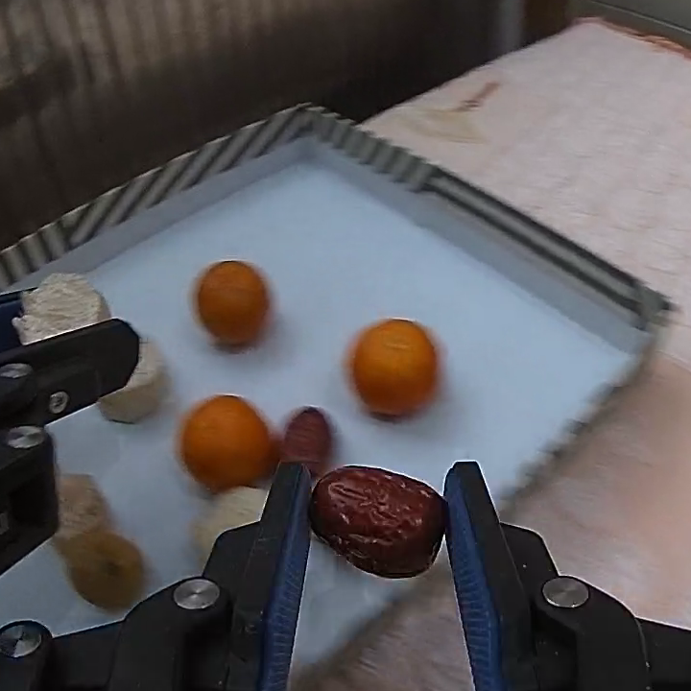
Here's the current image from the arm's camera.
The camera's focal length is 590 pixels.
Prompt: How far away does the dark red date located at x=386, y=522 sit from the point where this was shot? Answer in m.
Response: 0.106 metres

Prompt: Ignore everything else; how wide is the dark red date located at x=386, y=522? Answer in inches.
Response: 1.0 inches

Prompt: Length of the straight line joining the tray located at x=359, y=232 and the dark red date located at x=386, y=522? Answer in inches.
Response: 7.8 inches

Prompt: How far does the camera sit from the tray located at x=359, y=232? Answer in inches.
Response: 11.3 inches

